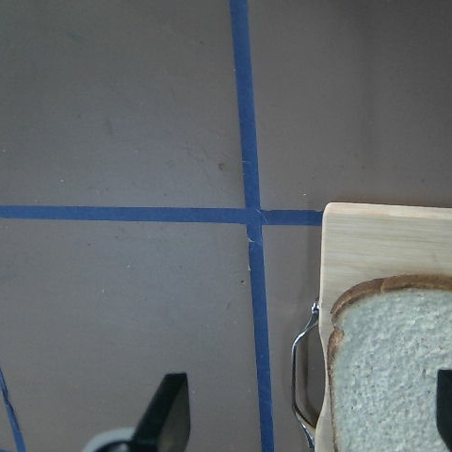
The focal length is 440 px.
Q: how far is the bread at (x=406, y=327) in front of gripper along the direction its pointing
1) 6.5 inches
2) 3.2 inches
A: 2
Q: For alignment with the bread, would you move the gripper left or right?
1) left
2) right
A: 2
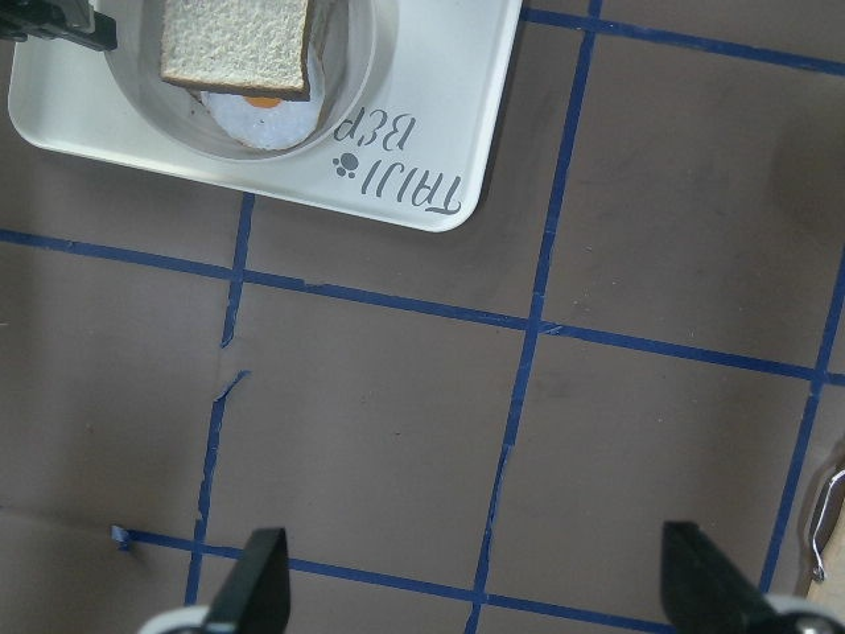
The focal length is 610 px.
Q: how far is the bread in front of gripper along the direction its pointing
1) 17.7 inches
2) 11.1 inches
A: 2
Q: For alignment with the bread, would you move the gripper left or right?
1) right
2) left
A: 2
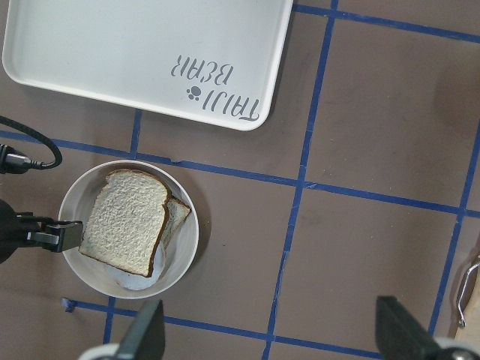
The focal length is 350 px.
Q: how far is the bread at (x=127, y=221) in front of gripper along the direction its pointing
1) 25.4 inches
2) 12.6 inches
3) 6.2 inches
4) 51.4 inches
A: 2
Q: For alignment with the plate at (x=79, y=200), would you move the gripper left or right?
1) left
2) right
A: 1
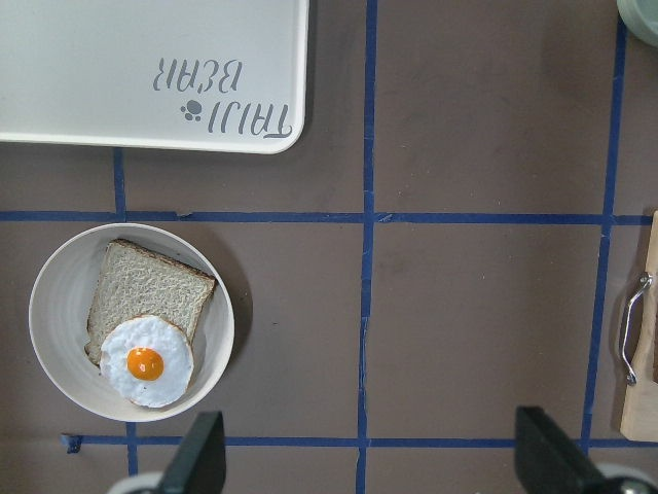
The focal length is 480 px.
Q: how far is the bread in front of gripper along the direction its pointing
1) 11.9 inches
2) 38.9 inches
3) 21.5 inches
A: 1
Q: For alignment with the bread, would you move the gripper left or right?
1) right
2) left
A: 2
